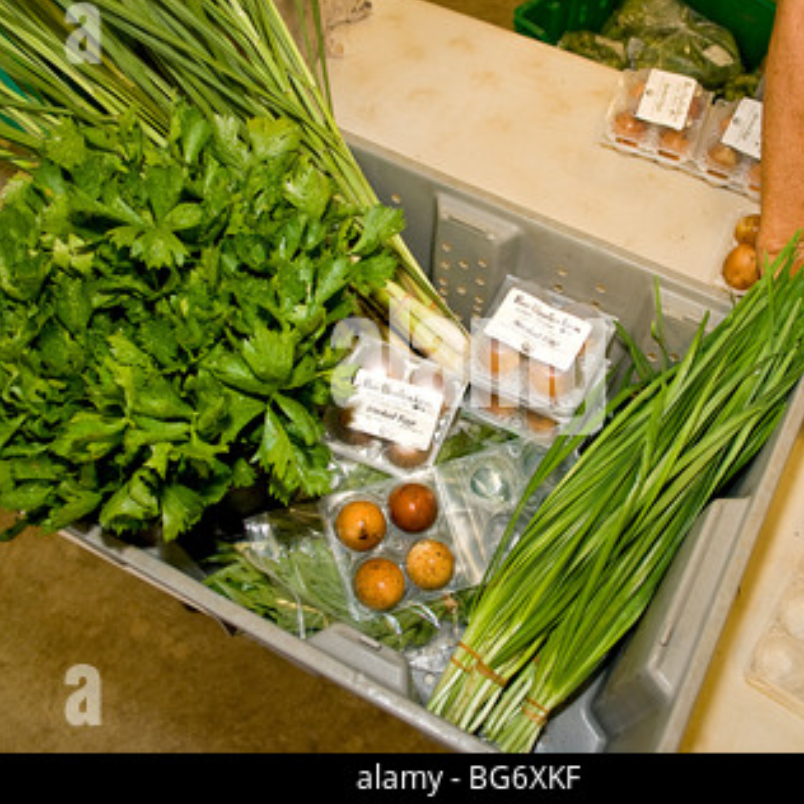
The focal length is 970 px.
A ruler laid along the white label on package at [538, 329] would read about 7.4 centimeters.
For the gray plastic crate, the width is 39.1 centimeters.
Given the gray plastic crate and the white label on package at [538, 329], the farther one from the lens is the white label on package.
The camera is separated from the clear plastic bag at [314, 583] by 78.6 centimeters.
